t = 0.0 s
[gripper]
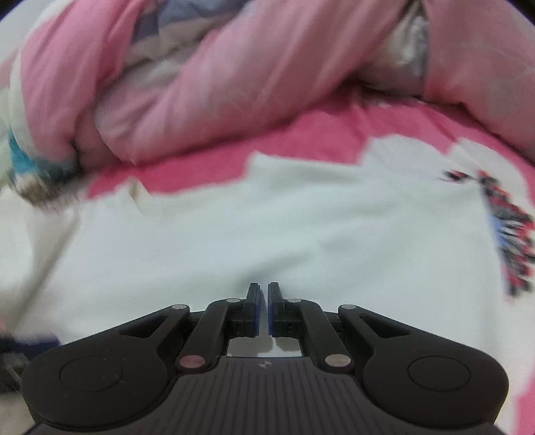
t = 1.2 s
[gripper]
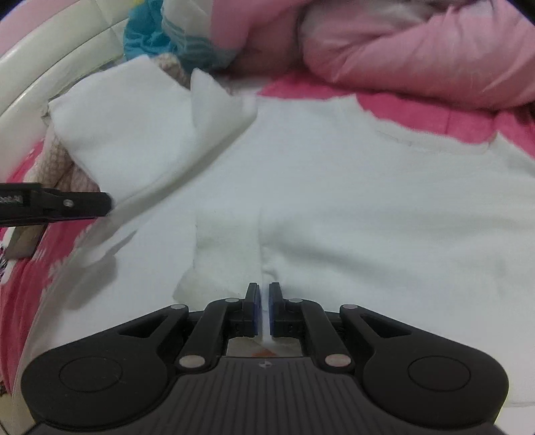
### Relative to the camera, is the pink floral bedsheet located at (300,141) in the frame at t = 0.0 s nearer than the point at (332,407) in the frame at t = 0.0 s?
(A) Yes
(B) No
(B)

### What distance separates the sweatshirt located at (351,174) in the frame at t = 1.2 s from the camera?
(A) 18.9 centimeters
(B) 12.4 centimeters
(A)

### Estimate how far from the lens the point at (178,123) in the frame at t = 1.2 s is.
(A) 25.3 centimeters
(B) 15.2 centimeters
(A)

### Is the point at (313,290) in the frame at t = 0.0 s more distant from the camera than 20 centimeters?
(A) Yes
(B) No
(B)

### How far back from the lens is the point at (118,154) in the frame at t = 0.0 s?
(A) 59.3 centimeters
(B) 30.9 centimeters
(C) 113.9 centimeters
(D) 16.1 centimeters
(B)

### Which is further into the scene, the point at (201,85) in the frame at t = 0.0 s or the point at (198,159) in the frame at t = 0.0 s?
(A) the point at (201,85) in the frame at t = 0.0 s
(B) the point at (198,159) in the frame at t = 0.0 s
(B)

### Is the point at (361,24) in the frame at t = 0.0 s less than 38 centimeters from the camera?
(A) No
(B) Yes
(B)

